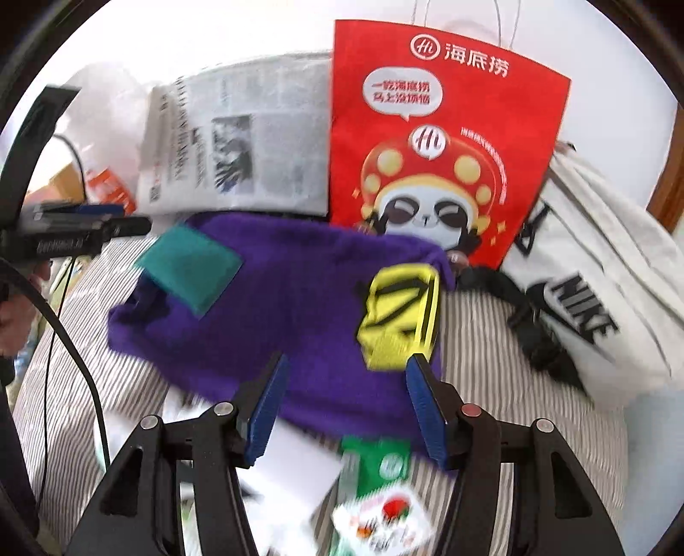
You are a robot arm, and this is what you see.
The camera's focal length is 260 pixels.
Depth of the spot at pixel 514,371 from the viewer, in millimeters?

The depth is 235 millimeters.

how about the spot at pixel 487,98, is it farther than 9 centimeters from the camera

yes

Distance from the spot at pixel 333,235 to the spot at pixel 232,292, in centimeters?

Close to 13.6 centimeters.

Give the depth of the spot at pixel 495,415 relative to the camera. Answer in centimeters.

20.5 centimeters.

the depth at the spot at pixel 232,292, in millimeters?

279 millimeters or so.

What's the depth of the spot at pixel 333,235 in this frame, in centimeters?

Maybe 30.6 centimeters.

